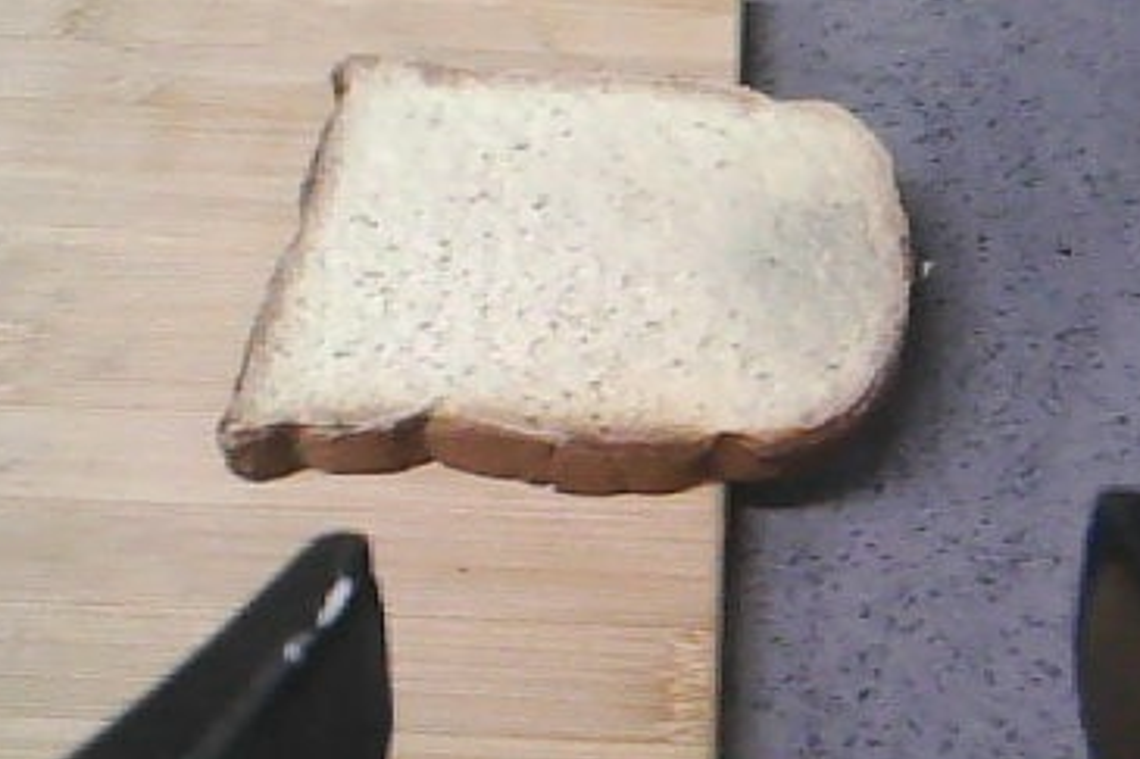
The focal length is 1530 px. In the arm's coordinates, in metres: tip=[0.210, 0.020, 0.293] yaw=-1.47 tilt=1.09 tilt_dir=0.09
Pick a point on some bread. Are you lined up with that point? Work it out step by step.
Bread: pixel (594, 282)
Spot straight below the gripper: below the picture
Offset right in the picture ≈ -0.030 m
Offset up in the picture ≈ 0.156 m
Picture right, in the arm's axes = (cos(yaw), sin(yaw)) = (cos(-1.47), sin(-1.47)) = (0.101, -0.995)
Picture up, in the arm's axes = (-sin(yaw), cos(yaw)) = (0.995, 0.101)
Move = offset right × picture right + offset up × picture up = -0.030 × (0.101, -0.995) + 0.156 × (0.995, 0.101) = (0.152, 0.046) m
Goal = tip + move = (0.210, 0.020) + (0.152, 0.046) = (0.362, 0.066) m
Length of the move = √(0.152² + 0.046²) = 0.159 m
Lined up (within 0.02 m)? 0.159 ≥ 0.02, so no
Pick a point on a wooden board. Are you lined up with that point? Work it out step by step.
Wooden board: pixel (20, 151)
Spot straight below the gripper: below the picture
Offset right in the picture ≈ -0.173 m
Offset up in the picture ≈ 0.209 m
Picture right, in the arm's axes = (cos(yaw), sin(yaw)) = (cos(-1.47), sin(-1.47)) = (0.101, -0.995)
Picture up, in the arm's axes = (-sin(yaw), cos(yaw)) = (0.995, 0.101)
Move = offset right × picture right + offset up × picture up = -0.173 × (0.101, -0.995) + 0.209 × (0.995, 0.101) = (0.190, 0.193) m
Goal = tip + move = (0.210, 0.020) + (0.190, 0.193) = (0.400, 0.213) m
Length of the move = √(0.190² + 0.193²) = 0.271 m
Lined up (within 0.02 m)? 0.271 ≥ 0.02, so no
